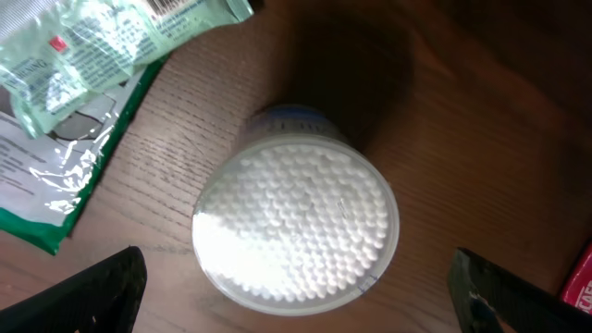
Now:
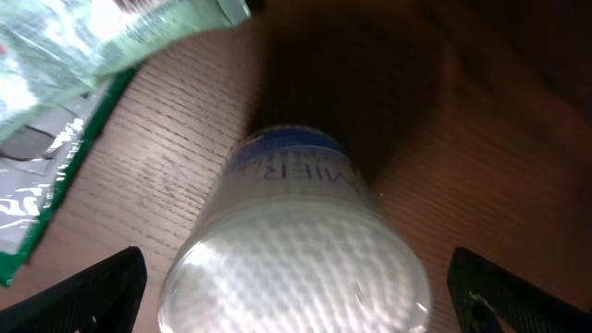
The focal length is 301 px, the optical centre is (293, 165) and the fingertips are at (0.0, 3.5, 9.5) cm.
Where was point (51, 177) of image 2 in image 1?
[93, 155]
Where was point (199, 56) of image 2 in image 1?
[212, 50]
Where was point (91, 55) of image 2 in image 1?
[132, 49]
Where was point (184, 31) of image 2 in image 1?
[202, 28]
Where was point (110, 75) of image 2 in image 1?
[144, 66]
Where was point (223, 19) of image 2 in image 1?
[232, 17]
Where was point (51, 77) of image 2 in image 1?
[101, 68]
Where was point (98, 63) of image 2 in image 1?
[137, 55]
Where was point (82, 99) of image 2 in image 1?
[120, 88]
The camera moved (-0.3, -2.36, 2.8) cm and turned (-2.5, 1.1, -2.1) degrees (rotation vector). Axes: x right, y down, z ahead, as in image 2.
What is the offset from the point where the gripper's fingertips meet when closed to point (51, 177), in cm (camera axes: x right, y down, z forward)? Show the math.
Match in image 1: (93, 155)
Lens distortion: small
With the camera's turn undone = (93, 155) rotated by (2.5, -1.1, 2.1) degrees = (85, 134)
Disparity in y = 134 − 177 = -43 px
Pixels from centre = 134 − 165 = -31 px
Depth = (focal length × move down − pixels from centre × move ahead) / disparity = (301 × (-2.36) − (-31) × 2.8) / (-43) = (-710.36 − (-86.8)) / (-43) = -623.56 / (-43) = 14.5 cm
Right of the camera = (x − centre x) × depth / focal length = (51 − 293) × 14.5 / 301 = -11.7 cm
Down from the camera = (y − centre y) × depth / focal length = (177 − 165) × 14.5 / 301 = 0.6 cm
From the fingertips = (right, down, depth) − fingertips = (-11.7, 0.6, 14.5) − (0.0, 3.5, 9.5) = (-11.7, -2.9, 5.0) cm
Between the fingers? no
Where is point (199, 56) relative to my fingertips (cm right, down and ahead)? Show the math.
Match in image 1: (212, 50)
Lens distortion: small
With the camera's turn undone = (212, 50) rotated by (2.5, -1.1, 2.1) degrees = (209, 31)
Disparity in y = 31 − 56 = -25 px
Pixels from centre = 31 − 165 = -134 px
Depth = (focal length × move down − pixels from centre × move ahead) / disparity = (301 × (-2.36) − (-134) × 2.8) / (-25) = (-710.36 − (-375.2)) / (-25) = -335.16 / (-25) = 13.4 cm
Right of the camera = (x − centre x) × depth / focal length = (199 − 293) × 13.4 / 301 = -4.2 cm
Down from the camera = (y − centre y) × depth / focal length = (56 − 165) × 13.4 / 301 = -4.9 cm
From the fingertips = (right, down, depth) − fingertips = (-4.2, -4.9, 13.4) − (0.0, 3.5, 9.5) = (-4.2, -8.4, 3.9) cm
Between the fingers? no
